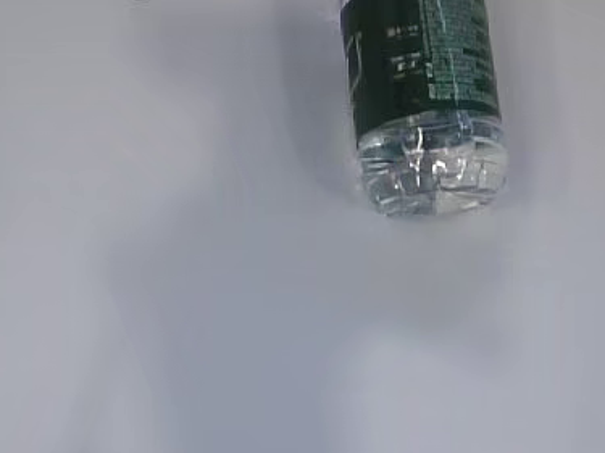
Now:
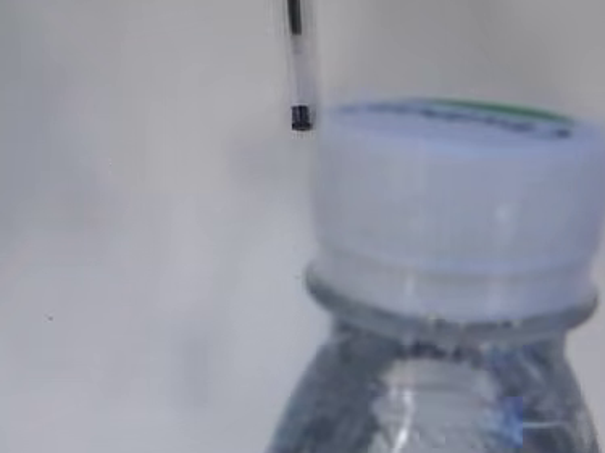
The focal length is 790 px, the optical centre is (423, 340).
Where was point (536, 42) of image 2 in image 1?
out of view
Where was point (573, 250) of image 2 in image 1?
hidden
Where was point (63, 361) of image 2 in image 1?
out of view
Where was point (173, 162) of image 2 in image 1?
[11, 40]
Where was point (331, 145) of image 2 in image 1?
[168, 9]
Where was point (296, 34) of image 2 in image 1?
out of view
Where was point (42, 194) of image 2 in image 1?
out of view
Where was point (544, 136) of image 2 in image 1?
out of view
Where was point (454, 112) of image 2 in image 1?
out of view
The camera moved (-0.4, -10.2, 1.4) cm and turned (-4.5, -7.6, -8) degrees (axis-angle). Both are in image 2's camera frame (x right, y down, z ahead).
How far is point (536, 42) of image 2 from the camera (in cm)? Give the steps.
In image 1: out of view, so can't triangulate
Depth: about 33.0 cm
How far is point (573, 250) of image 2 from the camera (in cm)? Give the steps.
In image 1: hidden, so can't triangulate
Depth: about 32.5 cm
